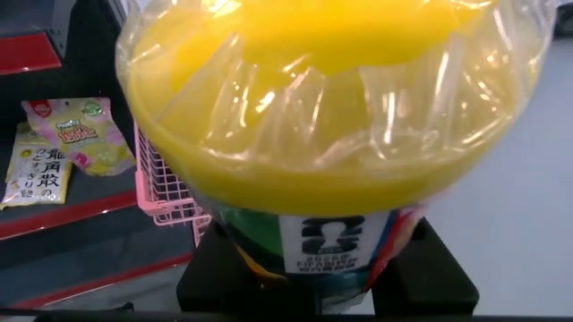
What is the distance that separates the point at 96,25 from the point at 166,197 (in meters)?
0.437

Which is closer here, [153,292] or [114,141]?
[114,141]

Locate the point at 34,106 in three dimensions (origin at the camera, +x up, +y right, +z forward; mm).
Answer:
(112, -512, 602)

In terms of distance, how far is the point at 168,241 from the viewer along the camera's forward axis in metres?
1.045

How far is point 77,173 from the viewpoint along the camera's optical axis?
2.375 feet

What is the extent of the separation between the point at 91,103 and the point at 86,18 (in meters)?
0.193

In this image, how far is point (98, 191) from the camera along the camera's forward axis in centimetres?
70.6

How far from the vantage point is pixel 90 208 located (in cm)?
70.7

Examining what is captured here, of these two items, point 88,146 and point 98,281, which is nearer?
point 88,146

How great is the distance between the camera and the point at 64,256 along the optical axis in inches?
39.36

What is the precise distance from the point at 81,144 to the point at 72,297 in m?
0.671

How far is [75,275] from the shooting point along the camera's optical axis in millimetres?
978

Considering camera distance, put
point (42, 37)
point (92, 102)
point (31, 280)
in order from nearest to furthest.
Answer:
point (42, 37), point (92, 102), point (31, 280)

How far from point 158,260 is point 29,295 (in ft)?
1.302

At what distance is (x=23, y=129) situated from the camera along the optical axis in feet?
2.517

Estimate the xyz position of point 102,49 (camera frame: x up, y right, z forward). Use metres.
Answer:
(0.267, -0.433, 0.699)

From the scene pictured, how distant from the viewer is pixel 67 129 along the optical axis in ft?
2.046

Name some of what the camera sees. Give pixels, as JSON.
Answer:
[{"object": "held chip can", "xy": [331, 116]}]
